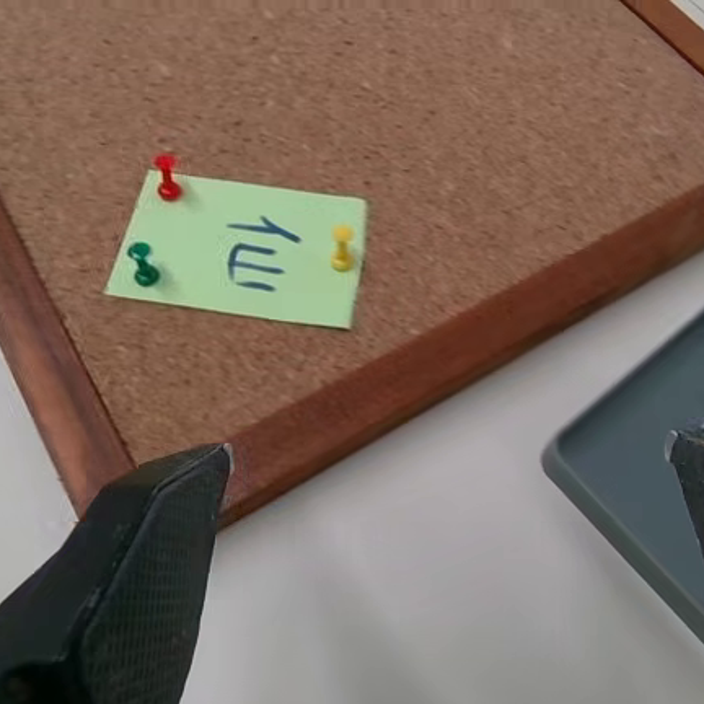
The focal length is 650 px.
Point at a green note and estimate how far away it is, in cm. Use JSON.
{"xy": [238, 248], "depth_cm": 20.4}
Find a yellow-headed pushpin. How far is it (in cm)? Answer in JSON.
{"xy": [343, 232], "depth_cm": 19.8}
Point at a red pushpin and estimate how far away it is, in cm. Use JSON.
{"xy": [168, 188], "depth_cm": 20.8}
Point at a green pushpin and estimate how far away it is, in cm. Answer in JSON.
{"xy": [147, 276], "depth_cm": 19.5}
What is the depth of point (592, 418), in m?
0.195
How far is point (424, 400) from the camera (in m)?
0.190
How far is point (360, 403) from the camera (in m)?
0.185
